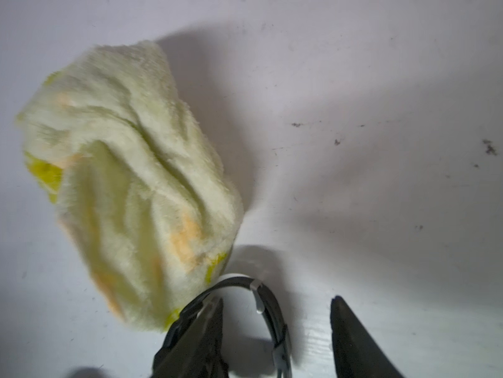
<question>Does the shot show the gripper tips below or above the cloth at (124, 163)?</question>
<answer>below</answer>
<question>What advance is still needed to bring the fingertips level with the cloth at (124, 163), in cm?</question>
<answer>4.9 cm</answer>
